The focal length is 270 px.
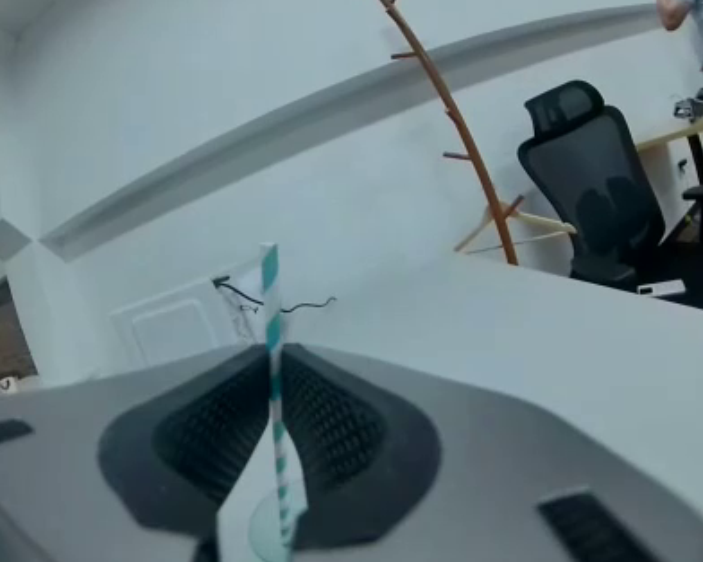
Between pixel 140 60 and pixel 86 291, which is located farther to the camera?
pixel 86 291

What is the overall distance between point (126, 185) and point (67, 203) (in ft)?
1.292

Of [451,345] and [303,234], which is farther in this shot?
[303,234]

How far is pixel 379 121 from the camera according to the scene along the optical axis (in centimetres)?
100.0

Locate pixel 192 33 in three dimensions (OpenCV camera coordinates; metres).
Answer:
(-0.613, -1.028, 0.688)

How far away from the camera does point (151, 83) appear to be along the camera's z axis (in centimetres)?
71.6

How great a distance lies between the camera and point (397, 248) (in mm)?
1114

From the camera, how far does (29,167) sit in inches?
27.29

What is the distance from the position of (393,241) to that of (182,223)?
90.3 centimetres

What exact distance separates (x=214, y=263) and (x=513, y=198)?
131.6 centimetres

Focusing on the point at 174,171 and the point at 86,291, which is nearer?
the point at 174,171

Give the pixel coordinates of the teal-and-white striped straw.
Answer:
(273, 311)

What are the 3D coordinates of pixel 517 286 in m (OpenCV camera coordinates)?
(0.360, 0.024, 0.589)

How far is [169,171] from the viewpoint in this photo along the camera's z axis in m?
0.888

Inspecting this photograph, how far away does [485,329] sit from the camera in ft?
1.647

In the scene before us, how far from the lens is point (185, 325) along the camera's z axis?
1.593ft

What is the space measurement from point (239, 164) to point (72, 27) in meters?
1.409

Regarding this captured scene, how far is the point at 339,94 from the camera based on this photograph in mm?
919
